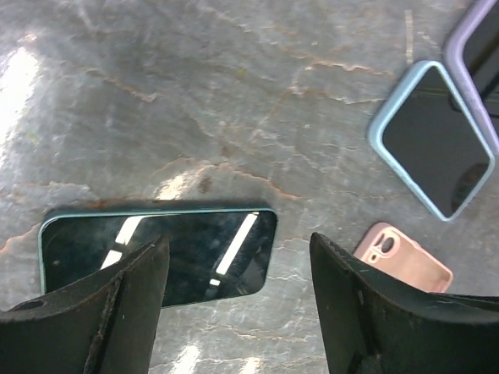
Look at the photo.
With respect to the phone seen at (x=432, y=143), the fingertips show up on the left side of the frame.
Answer: to be horizontally centred in the photo, the light blue case seen at (x=413, y=75) moves left.
Toward the light blue case seen at (x=413, y=75), the phone must move in the image in this vertical direction: up.
